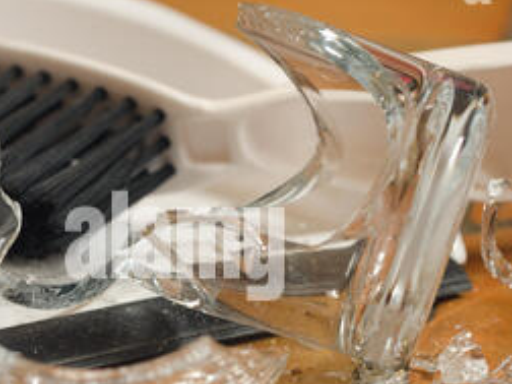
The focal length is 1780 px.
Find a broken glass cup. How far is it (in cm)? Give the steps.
Pixel: (374, 236)
Opposite edges: (289, 334), (407, 57)
Apparent size = sqrt((407 - 289)^2 + (334 - 57)^2) = 301 px
Physical size ≈ 6.8 cm
Depth = focal length * physical size / apparent size = 1780 * 6.8 / 301 = 40.2 cm
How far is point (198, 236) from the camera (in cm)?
41.2
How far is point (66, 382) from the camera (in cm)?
37.5
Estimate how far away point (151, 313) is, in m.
0.424
